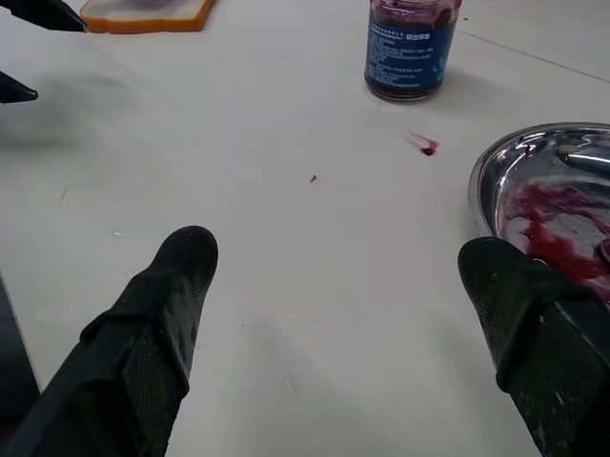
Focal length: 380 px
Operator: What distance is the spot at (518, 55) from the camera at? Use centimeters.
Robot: 30.4cm
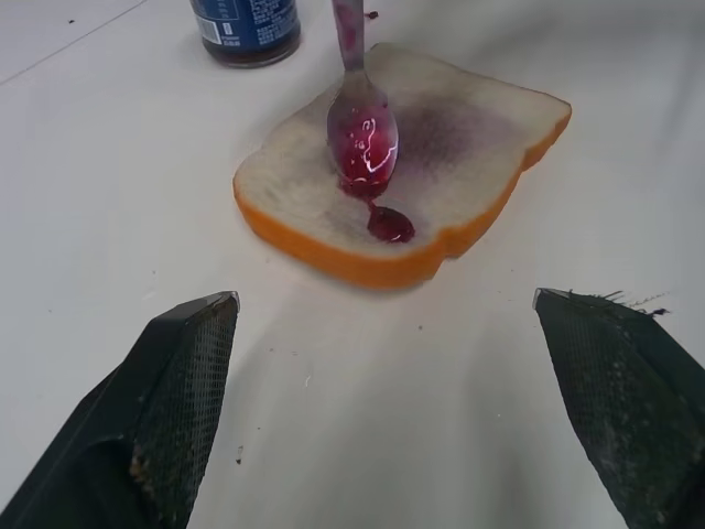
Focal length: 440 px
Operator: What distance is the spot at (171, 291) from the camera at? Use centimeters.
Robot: 16.6cm
